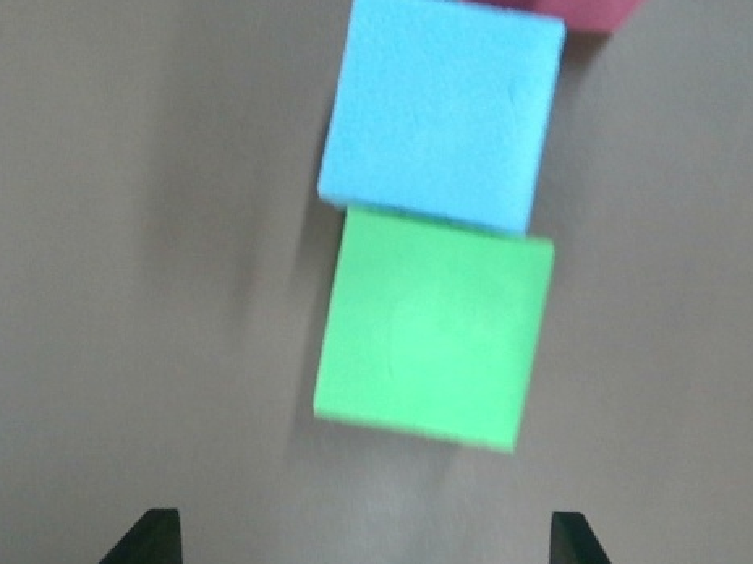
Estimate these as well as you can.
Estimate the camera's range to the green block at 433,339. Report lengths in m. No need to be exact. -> Depth: 0.18 meters.
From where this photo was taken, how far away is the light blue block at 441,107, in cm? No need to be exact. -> The light blue block at 441,107 sits about 17 centimeters away.
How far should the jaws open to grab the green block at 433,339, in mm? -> Looks like 60 millimeters.
